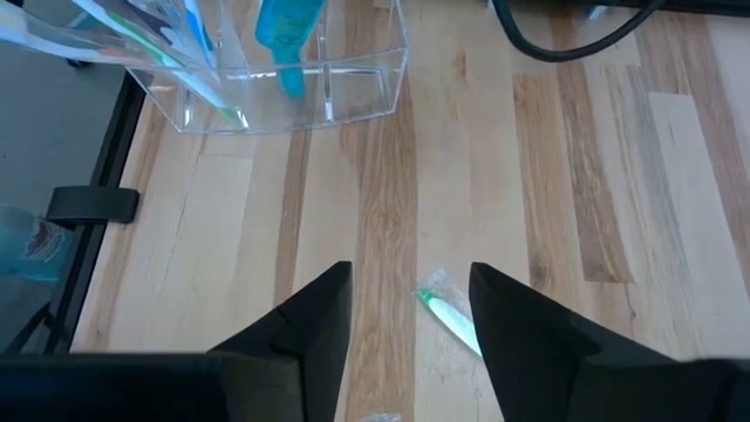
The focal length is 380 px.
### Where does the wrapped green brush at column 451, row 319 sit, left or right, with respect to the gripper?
Right, no doubt.

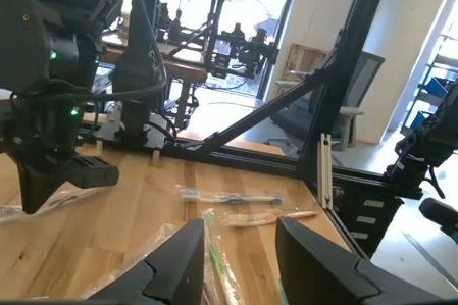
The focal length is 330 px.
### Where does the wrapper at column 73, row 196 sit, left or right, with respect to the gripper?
Left, no doubt.

